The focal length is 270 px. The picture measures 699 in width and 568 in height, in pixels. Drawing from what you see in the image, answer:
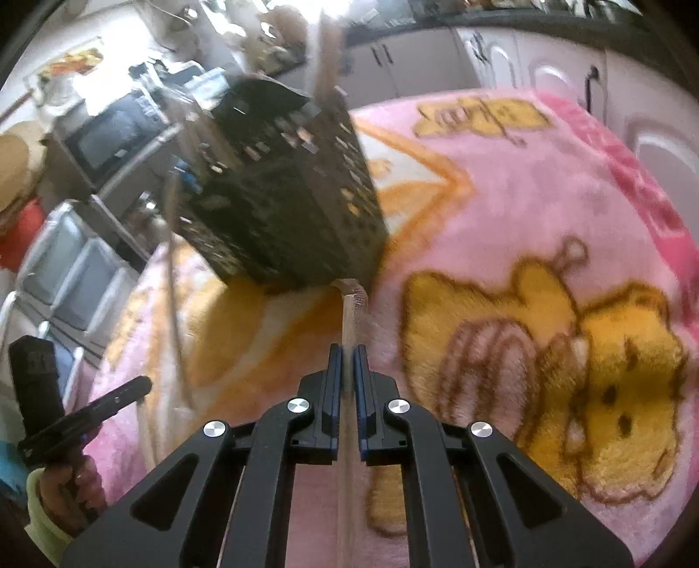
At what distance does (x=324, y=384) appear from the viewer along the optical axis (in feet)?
0.297

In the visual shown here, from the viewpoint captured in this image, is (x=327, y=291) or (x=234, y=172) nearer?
(x=234, y=172)

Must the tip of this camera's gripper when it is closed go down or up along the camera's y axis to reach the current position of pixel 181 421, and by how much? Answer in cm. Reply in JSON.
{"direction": "down", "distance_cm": 8.2}

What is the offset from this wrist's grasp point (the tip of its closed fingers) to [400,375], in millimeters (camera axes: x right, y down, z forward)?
(30, 14, 16)

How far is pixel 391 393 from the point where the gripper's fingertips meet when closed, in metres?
0.043

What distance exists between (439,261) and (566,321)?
0.097 m

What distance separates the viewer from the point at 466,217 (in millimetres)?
193

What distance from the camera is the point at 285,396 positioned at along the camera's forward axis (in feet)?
0.541

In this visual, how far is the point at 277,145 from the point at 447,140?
20.7 centimetres

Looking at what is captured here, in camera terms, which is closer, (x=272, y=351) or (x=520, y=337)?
(x=520, y=337)

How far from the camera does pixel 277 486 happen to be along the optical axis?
0.046 metres

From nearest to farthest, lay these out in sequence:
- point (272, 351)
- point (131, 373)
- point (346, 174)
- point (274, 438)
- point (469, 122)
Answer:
point (274, 438)
point (346, 174)
point (272, 351)
point (131, 373)
point (469, 122)

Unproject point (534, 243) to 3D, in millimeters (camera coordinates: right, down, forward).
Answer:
(133, -31, 155)

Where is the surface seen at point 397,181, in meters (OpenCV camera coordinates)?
(0.051, -0.107, 0.254)

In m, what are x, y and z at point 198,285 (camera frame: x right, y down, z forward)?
(-0.179, -0.002, 0.289)

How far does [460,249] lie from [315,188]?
0.366ft

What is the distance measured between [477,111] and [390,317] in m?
0.356

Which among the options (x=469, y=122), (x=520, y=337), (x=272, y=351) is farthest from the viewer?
(x=469, y=122)

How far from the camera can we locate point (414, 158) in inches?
10.69

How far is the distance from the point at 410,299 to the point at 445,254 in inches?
1.68

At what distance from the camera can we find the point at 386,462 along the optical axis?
0.066 m

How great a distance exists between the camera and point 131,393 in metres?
0.168

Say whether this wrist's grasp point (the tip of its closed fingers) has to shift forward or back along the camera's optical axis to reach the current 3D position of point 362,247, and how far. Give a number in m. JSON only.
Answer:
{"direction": "forward", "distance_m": 0.047}

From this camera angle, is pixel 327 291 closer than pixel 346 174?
No

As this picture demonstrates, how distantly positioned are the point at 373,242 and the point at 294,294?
2.98 inches

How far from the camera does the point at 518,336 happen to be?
4.96 inches

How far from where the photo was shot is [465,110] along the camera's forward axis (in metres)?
0.315
